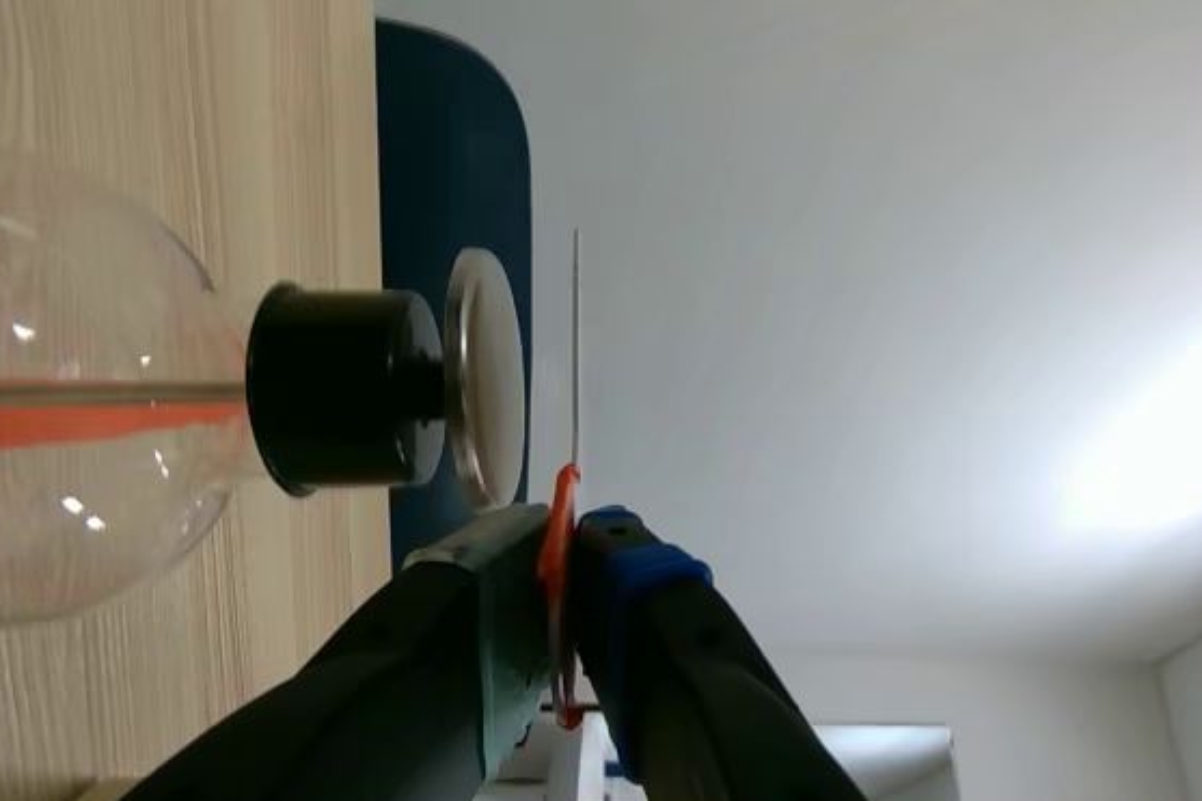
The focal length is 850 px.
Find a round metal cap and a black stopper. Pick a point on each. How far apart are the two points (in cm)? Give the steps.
Round metal cap: pixel (484, 355), depth ≈ 15.4 cm
Black stopper: pixel (344, 365), depth ≈ 14.4 cm
Gap in the image plane ≈ 2.2 cm
Depth gap = 15.4 - 14.4 = 1.0 cm
Distance = √(gap in the image plane² + depth gap²) = √(2.2² + 1.0²) = 2.4 cm
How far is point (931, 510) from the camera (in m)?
1.842
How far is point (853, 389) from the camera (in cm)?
149.8
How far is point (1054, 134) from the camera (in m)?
1.050
